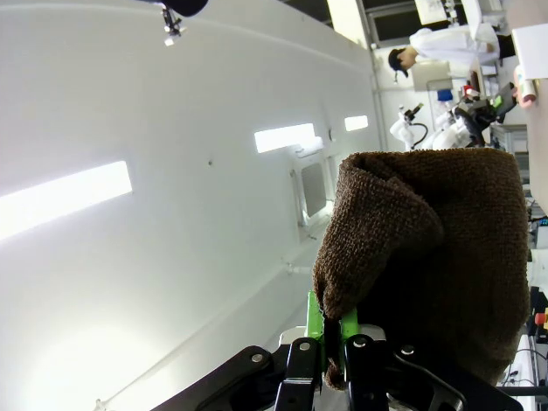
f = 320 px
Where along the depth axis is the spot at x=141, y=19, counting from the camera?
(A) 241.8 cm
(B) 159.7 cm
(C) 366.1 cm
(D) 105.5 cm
B
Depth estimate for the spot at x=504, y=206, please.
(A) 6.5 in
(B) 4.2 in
B
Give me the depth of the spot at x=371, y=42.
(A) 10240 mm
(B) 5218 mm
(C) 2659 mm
B
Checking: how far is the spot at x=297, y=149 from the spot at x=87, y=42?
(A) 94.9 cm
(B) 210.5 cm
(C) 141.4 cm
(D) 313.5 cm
B
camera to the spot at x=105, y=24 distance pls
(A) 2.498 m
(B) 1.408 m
B
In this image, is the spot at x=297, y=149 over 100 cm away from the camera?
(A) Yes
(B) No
A
